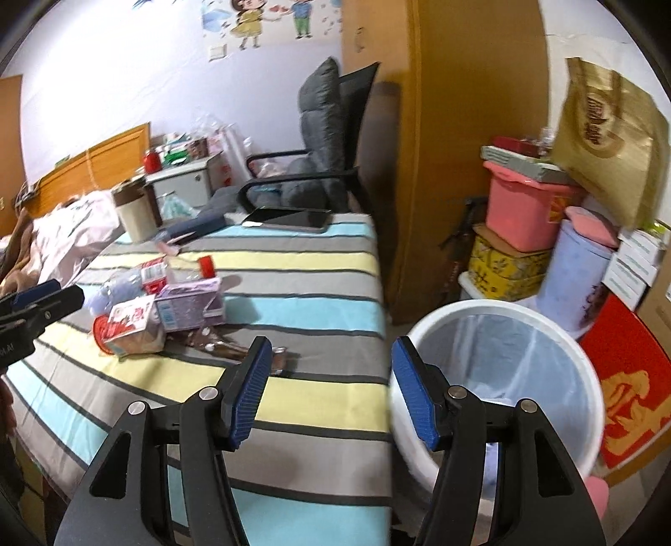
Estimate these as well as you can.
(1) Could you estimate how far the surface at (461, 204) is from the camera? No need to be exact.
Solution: 65 cm
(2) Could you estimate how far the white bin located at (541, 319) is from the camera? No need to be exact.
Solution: 22 cm
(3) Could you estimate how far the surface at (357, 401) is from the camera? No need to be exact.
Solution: 18 cm
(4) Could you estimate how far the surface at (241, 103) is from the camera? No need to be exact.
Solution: 103 cm
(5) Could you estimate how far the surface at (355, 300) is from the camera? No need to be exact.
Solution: 28 cm
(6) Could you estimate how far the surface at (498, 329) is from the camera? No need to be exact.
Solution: 26 cm
